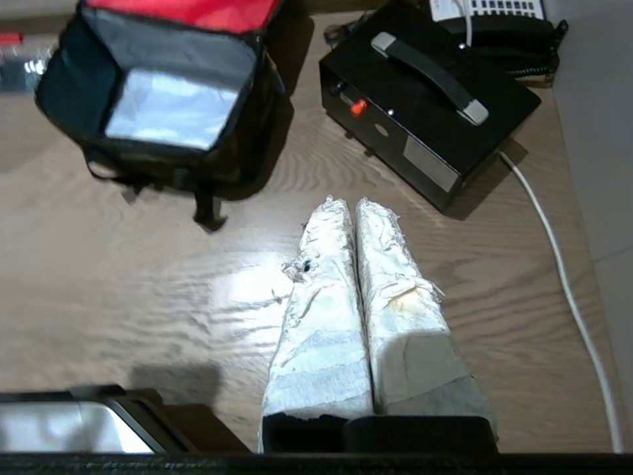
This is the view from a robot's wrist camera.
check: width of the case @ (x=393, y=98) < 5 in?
No.

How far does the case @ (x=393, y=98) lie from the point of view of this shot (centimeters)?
Roughly 60.8 cm.

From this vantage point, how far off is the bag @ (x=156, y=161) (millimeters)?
Roughly 619 mm.

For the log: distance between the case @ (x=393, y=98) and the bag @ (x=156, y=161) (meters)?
Roughly 0.356 m.

